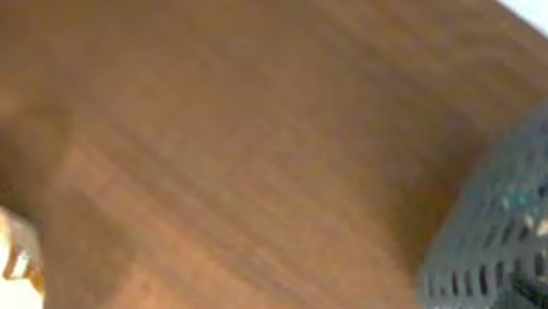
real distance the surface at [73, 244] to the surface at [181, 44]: 21.7 cm
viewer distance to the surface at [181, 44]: 58.0 cm
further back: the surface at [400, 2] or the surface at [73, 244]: the surface at [400, 2]
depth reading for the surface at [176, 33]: 58.1 cm
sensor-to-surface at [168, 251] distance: 52.6 cm
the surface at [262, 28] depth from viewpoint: 60.7 cm
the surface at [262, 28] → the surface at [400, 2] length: 16.2 cm
